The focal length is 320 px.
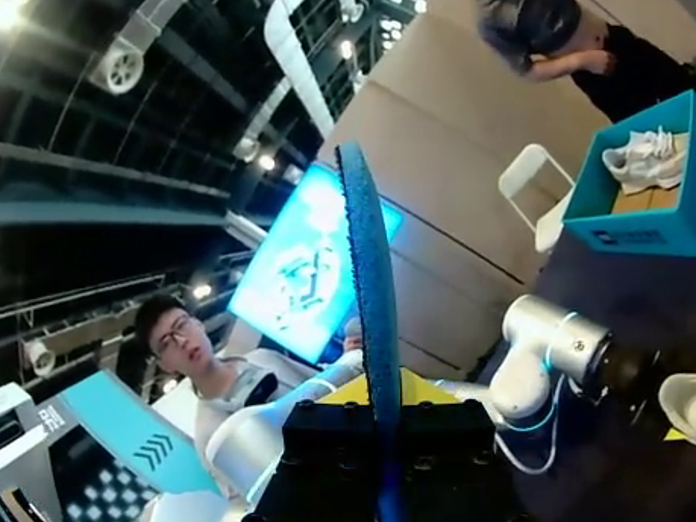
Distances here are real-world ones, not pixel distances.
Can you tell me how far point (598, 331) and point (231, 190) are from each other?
7173mm

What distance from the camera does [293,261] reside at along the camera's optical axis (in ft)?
6.110

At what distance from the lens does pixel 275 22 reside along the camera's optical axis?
12.561 ft

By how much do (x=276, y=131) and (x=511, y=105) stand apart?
5.587 m

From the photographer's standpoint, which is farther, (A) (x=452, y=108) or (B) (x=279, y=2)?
(B) (x=279, y=2)

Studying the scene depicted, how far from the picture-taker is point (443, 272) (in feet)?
6.747

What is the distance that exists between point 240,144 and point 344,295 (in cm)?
514.9

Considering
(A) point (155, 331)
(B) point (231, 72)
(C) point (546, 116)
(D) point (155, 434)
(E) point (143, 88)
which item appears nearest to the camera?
(A) point (155, 331)

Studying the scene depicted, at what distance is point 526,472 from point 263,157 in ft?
22.659

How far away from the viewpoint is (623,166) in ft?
1.739

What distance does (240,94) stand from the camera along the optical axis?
510.8 centimetres

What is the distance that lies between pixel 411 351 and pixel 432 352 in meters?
0.157

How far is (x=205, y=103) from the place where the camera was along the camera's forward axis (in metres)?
4.696

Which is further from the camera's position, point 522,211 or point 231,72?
point 231,72

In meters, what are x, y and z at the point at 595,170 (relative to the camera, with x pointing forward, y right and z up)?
(0.618, 0.629, 0.234)

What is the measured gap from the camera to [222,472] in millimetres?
325

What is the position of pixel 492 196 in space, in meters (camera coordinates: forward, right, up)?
(1.935, 0.947, 0.429)

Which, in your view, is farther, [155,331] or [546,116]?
[546,116]

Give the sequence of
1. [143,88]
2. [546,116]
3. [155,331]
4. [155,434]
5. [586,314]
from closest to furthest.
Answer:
[586,314], [155,331], [546,116], [155,434], [143,88]

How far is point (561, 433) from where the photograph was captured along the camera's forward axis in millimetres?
454

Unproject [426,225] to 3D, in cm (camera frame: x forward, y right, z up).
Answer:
(202.4, 51.0, 23.2)

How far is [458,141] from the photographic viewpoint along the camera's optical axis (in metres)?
1.909

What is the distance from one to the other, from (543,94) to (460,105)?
670mm
